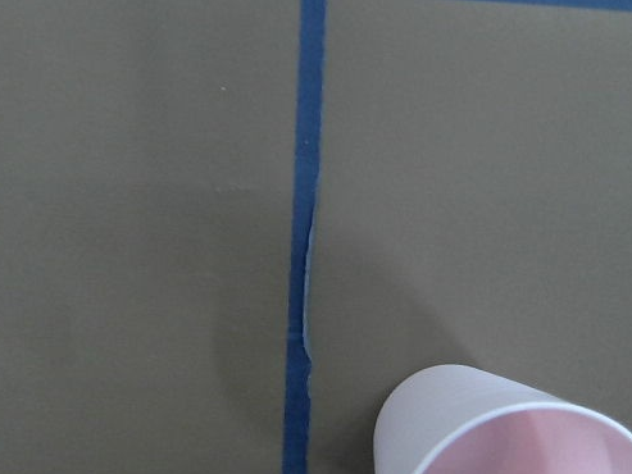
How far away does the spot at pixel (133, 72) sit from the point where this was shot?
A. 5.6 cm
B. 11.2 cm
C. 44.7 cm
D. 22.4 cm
D
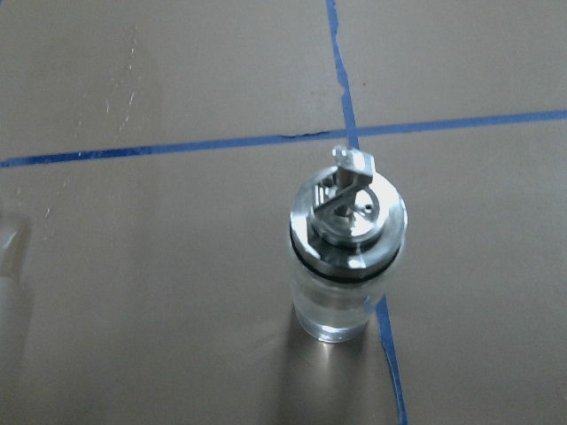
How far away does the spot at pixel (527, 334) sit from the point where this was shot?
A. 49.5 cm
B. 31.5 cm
B
